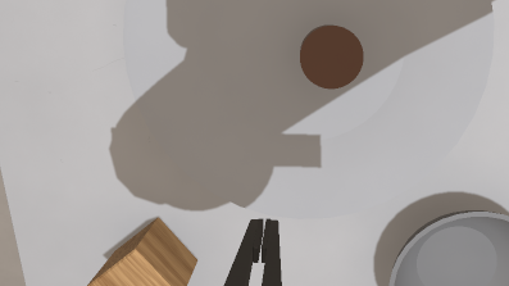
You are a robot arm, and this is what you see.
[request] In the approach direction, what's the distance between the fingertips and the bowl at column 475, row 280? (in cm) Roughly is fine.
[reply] 12 cm
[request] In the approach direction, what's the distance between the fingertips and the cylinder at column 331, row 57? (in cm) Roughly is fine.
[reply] 9 cm
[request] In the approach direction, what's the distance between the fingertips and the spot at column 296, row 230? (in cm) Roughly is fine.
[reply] 12 cm
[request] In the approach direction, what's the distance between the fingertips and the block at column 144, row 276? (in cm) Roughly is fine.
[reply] 8 cm
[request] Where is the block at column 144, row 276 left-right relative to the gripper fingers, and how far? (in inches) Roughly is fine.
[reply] Left: 3 in
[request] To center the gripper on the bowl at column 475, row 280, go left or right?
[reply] Right
